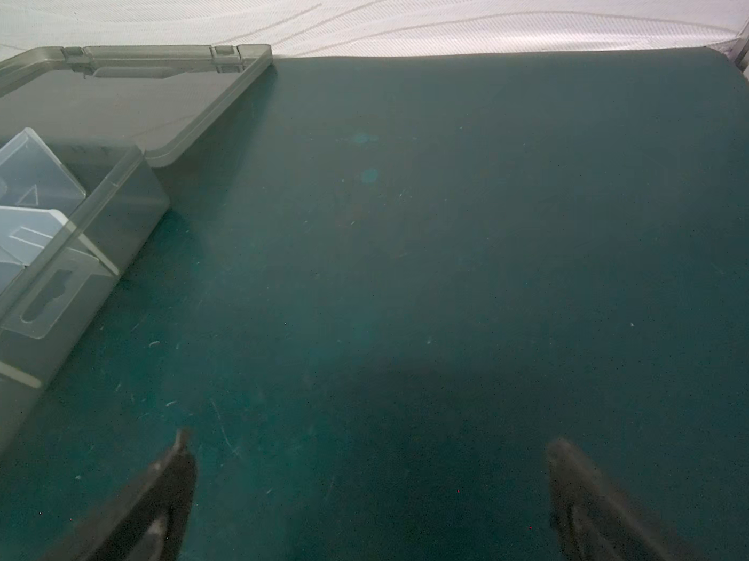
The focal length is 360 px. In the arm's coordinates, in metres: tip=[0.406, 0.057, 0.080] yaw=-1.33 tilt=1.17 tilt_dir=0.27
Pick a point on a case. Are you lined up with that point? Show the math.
Case: at (6, 390)
Going straight down, the gripper lands at: (376, 504)
Gap right in the picture ≈ -0.165 m
Gap up in the picture ≈ 0.041 m
Picture right, in the arm's axes = (cos(yaw), sin(yaw)) = (cos(-1.33), sin(-1.33)) = (0.238, -0.971)
Picture up, in the arm's axes = (-sin(yaw), cos(yaw)) = (0.971, 0.238)
Move = gap right × picture right + gap up × picture up = -0.165 × (0.238, -0.971) + 0.041 × (0.971, 0.238) = (0.001, 0.170) m
Goal = tip + move = (0.406, 0.057) + (0.001, 0.170) = (0.407, 0.227) m
Distance to move = √(0.001² + 0.170²) = 0.170 m
Lined up (within 0.02 m)? 0.170 ≥ 0.02, so no
